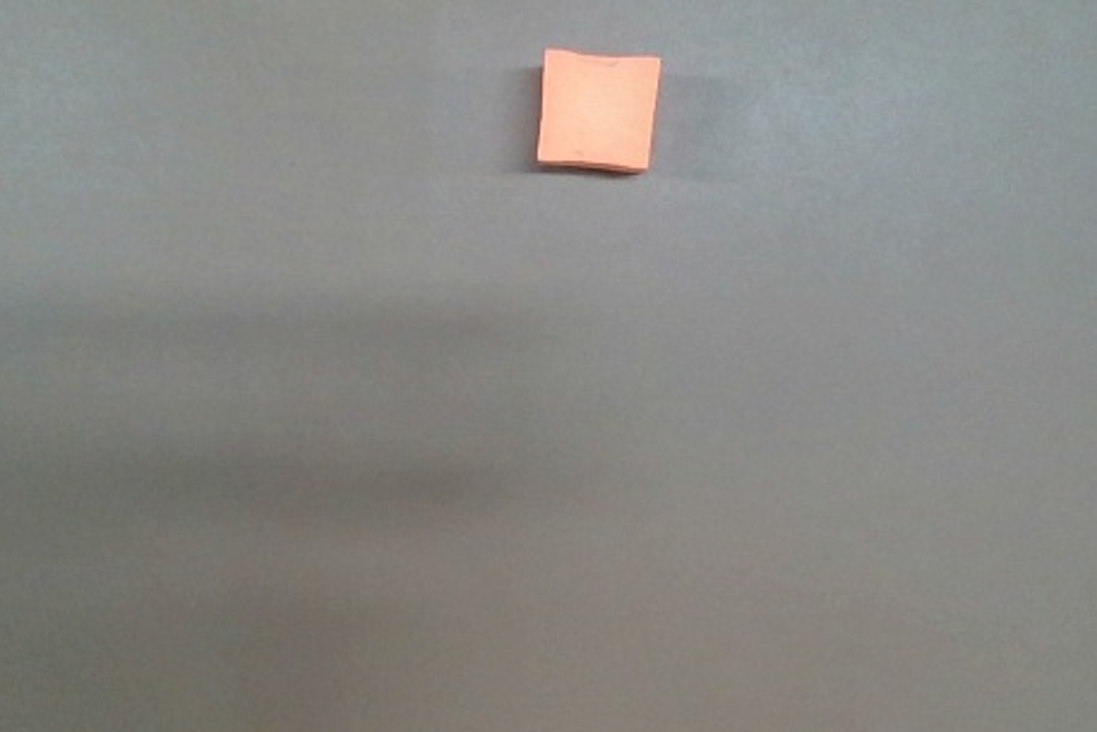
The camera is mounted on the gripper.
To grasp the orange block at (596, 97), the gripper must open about 62 mm.
